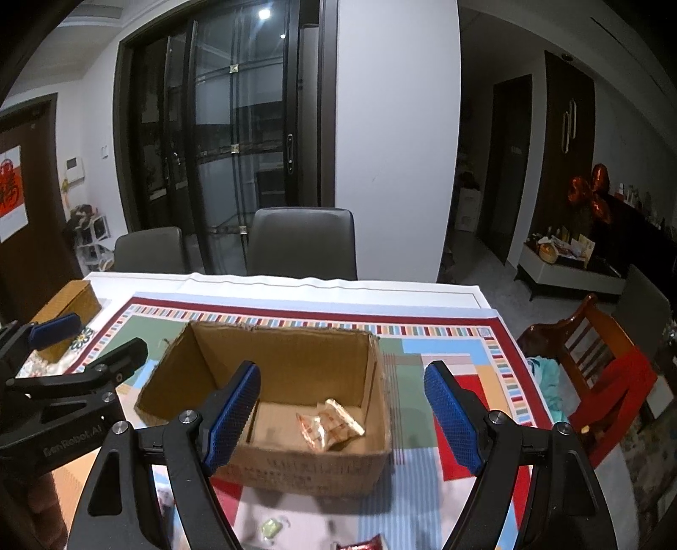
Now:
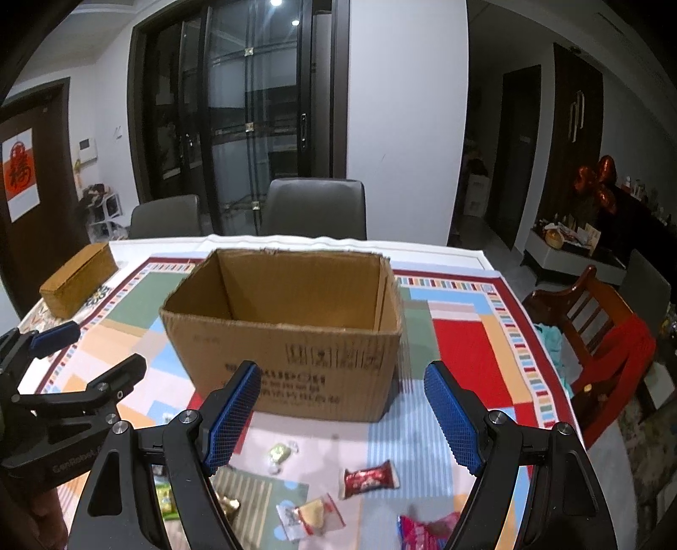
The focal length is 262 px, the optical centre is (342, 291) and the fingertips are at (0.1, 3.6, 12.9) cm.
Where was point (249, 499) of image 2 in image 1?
out of view
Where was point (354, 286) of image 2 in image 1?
[341, 361]
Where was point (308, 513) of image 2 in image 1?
out of view
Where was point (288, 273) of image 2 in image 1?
[269, 348]
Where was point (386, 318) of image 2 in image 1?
[375, 398]
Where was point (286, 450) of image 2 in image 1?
[277, 525]
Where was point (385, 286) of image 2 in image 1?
[374, 369]
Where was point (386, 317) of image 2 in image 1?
[375, 396]
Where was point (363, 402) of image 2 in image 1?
[354, 479]
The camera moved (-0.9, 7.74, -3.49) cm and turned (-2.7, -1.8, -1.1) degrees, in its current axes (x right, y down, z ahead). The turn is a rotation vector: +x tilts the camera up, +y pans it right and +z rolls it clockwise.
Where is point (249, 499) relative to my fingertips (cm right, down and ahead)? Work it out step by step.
In image 1: out of view, so can't triangulate
Depth ≈ 20.1 cm
Right of the camera ≈ -10.0 cm
Down from the camera ≈ 22.3 cm
Offset = (right, down, depth) − fingertips = (-10.0, 22.3, 20.1) − (0.1, 3.6, 12.9) = (-10.1, 18.7, 7.2) cm
If I closed now, would that point be between the fingertips? no
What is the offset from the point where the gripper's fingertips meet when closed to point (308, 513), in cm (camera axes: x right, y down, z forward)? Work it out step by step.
In image 1: out of view, so can't triangulate
Depth ≈ 18.9 cm
Right of the camera ≈ -3.4 cm
Down from the camera ≈ 22.1 cm
Offset = (right, down, depth) − fingertips = (-3.4, 22.1, 18.9) − (0.1, 3.6, 12.9) = (-3.5, 18.5, 6.0) cm
If I closed now, would that point be between the fingertips? no
